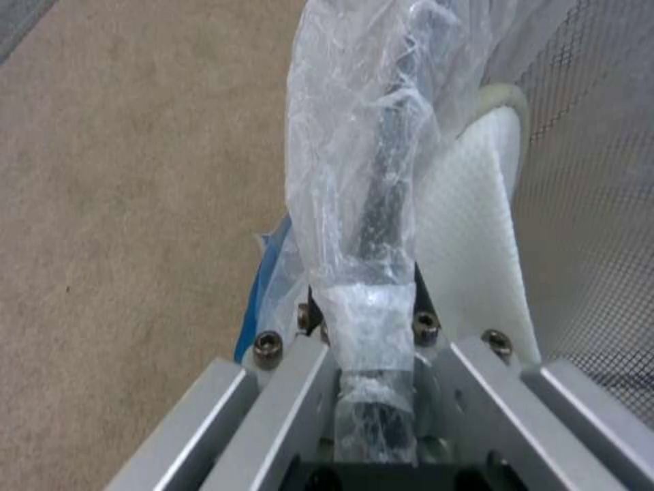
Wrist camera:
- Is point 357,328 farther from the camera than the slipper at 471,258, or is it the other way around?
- the slipper at 471,258
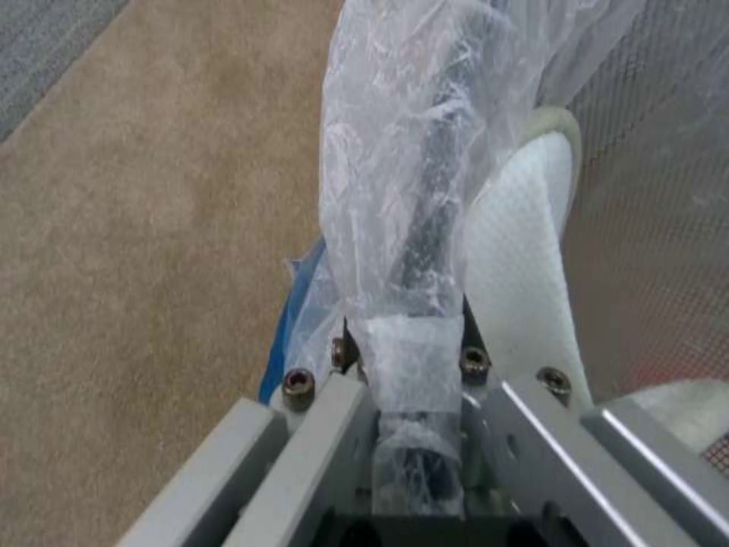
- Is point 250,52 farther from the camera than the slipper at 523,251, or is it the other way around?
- point 250,52
